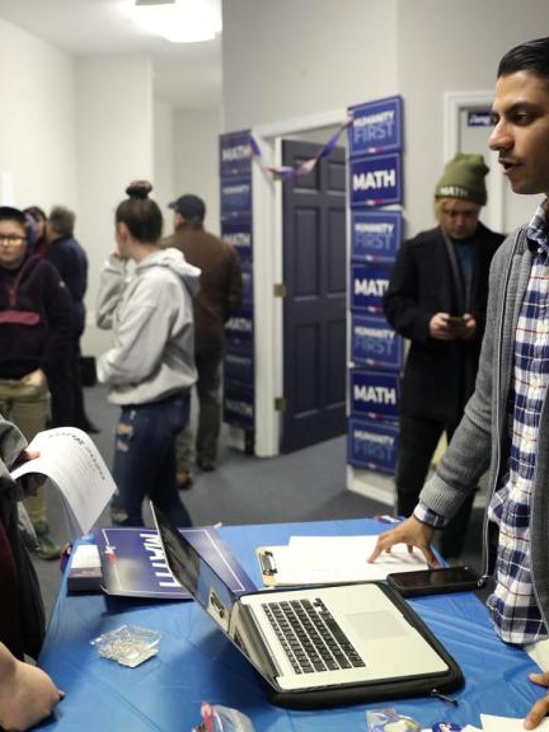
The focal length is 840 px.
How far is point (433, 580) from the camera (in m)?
1.399
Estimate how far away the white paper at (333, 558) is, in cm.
150.0
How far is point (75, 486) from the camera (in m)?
1.401
